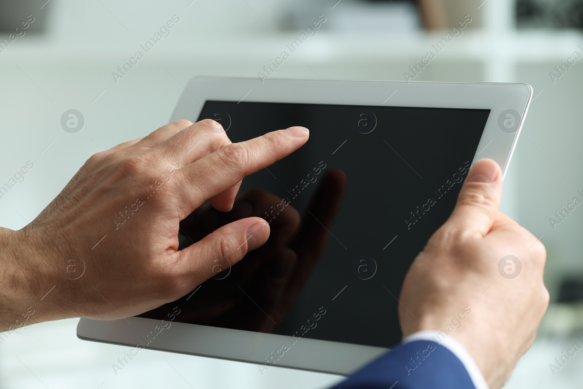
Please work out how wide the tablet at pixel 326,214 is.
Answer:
Maybe 250mm.
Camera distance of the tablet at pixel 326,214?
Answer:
414mm or so.
